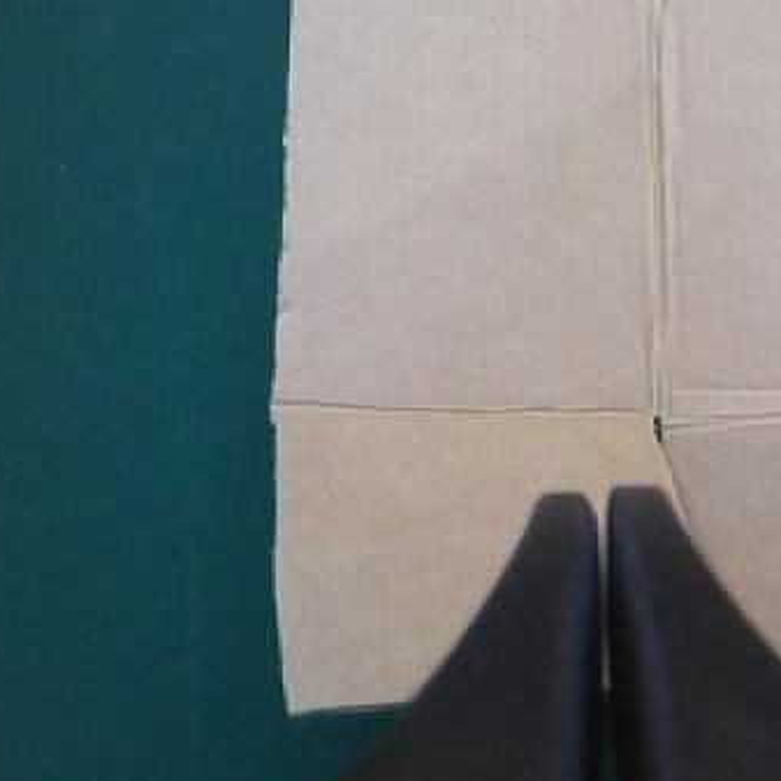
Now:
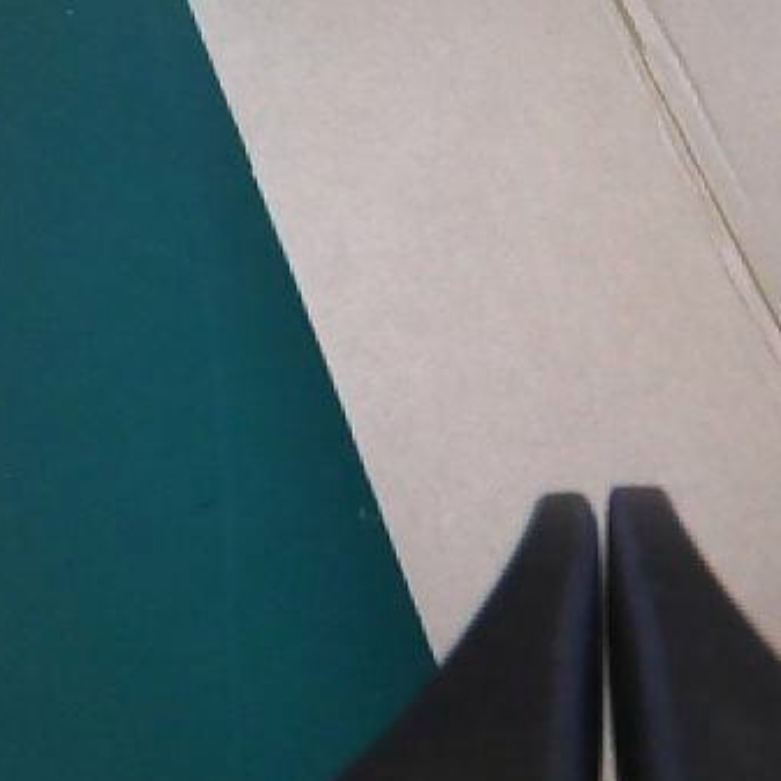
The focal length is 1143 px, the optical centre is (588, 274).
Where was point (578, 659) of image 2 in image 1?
on the gripper
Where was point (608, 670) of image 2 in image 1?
on the gripper
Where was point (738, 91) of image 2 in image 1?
[700, 245]
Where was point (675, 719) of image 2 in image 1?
on the gripper
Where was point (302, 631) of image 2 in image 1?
[272, 778]
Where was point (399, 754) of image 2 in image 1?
on the gripper
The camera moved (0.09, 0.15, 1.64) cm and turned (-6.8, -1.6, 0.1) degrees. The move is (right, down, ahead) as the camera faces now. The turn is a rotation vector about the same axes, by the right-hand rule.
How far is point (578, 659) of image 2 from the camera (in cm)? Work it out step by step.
In image 1: it moves with the camera, so can't triangulate
Depth ≈ 8.5 cm
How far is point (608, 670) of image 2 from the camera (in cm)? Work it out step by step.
In image 1: it moves with the camera, so can't triangulate
Depth ≈ 10.4 cm
